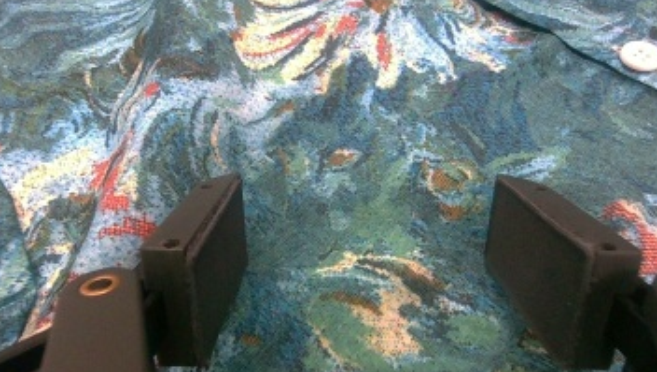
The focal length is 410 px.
How far away does the spot at pixel x=577, y=47 sit from the point where this was shot? Tell me briefly.
Roughly 0.143 m.
Next: the cloth at x=364, y=243 or the white button at x=641, y=53, which is closer to the camera? Answer in a sentence.
The cloth is nearer the lens.
Looking at this photo, would you say the spot at pixel x=400, y=88 is nearer to the camera than the spot at pixel x=226, y=243?
nope
Compute the depth of the spot at pixel x=75, y=83 in camera coordinates. Tell me briefly.
Around 0.137 m.
Between the cloth at x=364, y=243 and the spot at pixel x=615, y=266, how far is it? Tell me briefly.
Just about 0.057 m.
Checking: how far is the spot at pixel x=273, y=161 from the white button at x=641, y=53? Tell me briefly.
Around 0.129 m.
Which is the far one, the spot at pixel x=273, y=161 or the spot at pixel x=615, y=266? Answer in a sentence.
The spot at pixel x=273, y=161 lies farther out.
Looking at this photo, what's the depth of the spot at pixel x=476, y=234? Tell me briefly.
Depth: 0.108 m.
